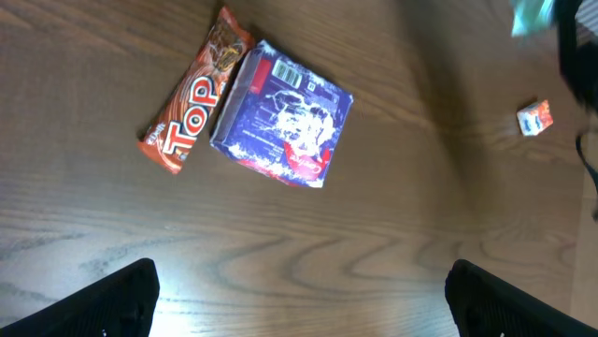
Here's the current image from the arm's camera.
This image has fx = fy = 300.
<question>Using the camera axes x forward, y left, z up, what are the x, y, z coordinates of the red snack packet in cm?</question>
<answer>30.2, 13.5, 2.5</answer>
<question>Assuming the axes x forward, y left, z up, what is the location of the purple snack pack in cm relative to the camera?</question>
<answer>31.8, 1.9, 5.5</answer>
